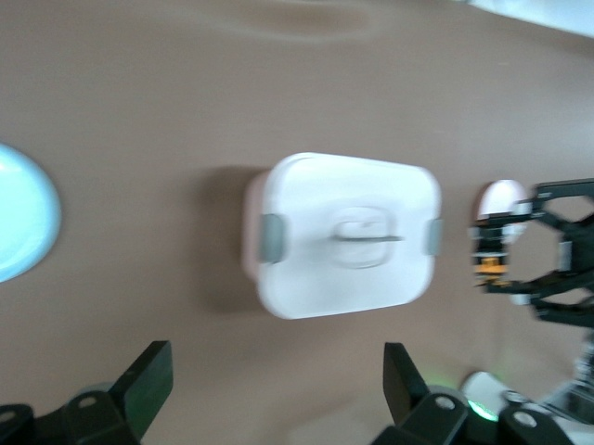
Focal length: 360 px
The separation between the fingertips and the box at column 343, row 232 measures 15.1 in.
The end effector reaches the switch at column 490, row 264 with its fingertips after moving 8.4 in to the right, 0.1 in up and 8.7 in forward.
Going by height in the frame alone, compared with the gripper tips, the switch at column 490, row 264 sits higher.
